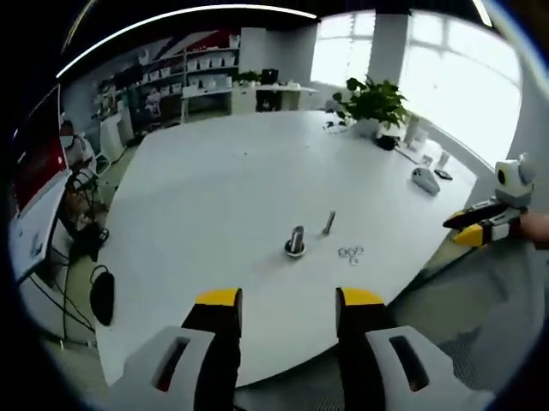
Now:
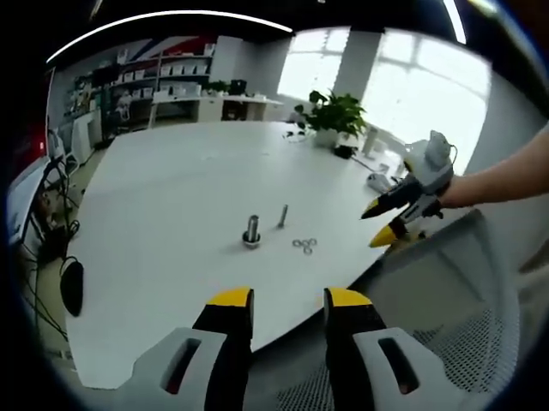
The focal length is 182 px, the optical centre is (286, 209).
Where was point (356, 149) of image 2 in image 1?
[398, 139]
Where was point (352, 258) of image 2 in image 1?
[398, 268]
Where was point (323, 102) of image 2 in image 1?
[362, 89]
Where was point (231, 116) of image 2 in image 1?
[265, 105]
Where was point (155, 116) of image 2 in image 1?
[187, 109]
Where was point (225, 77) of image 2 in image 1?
[255, 67]
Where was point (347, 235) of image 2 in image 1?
[394, 241]
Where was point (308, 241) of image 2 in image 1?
[354, 250]
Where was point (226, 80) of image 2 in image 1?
[257, 69]
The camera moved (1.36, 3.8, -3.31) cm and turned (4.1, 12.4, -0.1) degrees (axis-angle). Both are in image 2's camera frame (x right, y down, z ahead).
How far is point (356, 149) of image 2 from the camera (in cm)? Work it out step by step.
Match in image 1: (398, 139)
Lens distortion: too large to triangulate
Depth ≈ 114.0 cm
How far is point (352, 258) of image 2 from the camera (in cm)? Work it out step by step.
Match in image 1: (398, 268)
Lens distortion: too large to triangulate
Depth ≈ 38.0 cm
